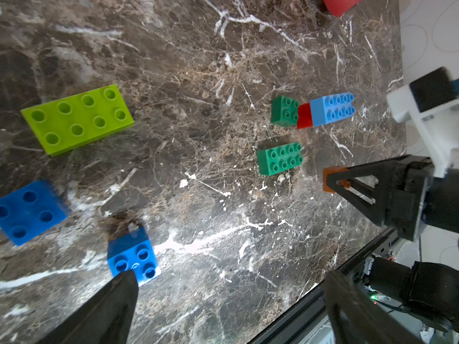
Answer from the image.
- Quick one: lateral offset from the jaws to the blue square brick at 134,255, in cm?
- Should be 7.4 centimeters left.
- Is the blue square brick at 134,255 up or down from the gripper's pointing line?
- In the gripper's own frame, pointing straight at the blue square brick at 134,255 requires the gripper to move down.
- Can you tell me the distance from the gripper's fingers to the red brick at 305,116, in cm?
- approx 24.2 centimeters
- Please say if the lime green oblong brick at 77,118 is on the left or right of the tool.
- Easy: left.
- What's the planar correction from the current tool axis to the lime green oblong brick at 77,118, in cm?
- It's 11.4 centimeters left and 5.6 centimeters up in the gripper's frame.
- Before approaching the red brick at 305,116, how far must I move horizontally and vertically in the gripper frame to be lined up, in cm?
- The sideways and vertical offset from the gripper's axis to the red brick at 305,116 is 11.0 centimeters right and 3.0 centimeters up.
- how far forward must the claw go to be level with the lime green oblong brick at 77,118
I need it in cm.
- About 8.5 centimeters.
